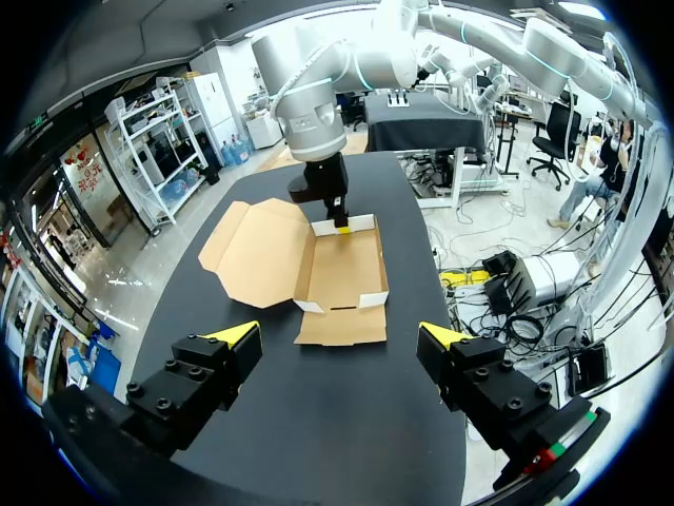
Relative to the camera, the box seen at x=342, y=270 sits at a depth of 16.6 in.
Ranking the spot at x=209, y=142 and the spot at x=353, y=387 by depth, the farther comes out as the spot at x=209, y=142.
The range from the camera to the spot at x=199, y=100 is 106.8 in.
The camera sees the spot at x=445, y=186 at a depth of 66.8 in.
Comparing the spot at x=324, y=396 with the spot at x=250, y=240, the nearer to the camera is the spot at x=324, y=396.
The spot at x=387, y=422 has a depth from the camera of 8.8 in.
